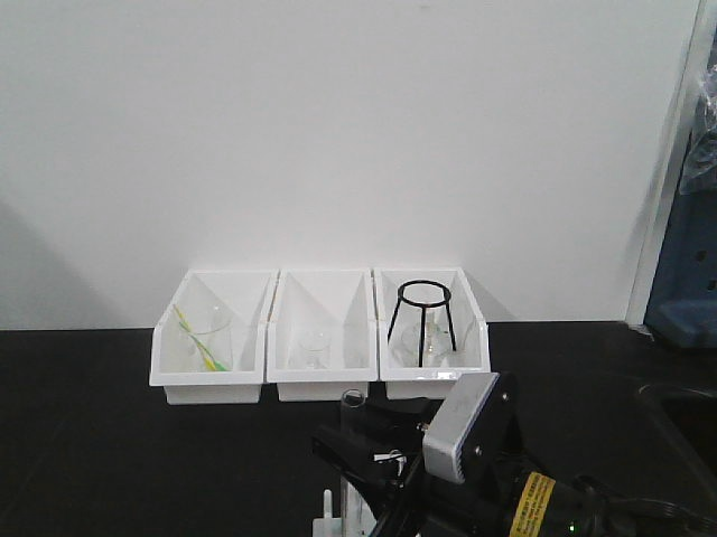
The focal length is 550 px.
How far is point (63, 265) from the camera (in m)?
0.936
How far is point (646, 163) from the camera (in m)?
0.893
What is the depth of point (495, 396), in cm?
33.1
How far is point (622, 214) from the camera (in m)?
0.930
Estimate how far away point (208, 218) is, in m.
0.902
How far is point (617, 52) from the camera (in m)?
0.823
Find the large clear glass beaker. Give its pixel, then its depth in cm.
(208, 327), 96.0 cm
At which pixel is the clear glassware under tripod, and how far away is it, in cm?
(403, 346), 92.0 cm
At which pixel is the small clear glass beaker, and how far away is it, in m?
(317, 345), 0.917 m
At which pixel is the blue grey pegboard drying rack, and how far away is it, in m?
(682, 301), 0.957 m
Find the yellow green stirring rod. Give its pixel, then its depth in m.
(212, 363), 0.864 m
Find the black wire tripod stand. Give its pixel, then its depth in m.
(425, 294), 0.958 m
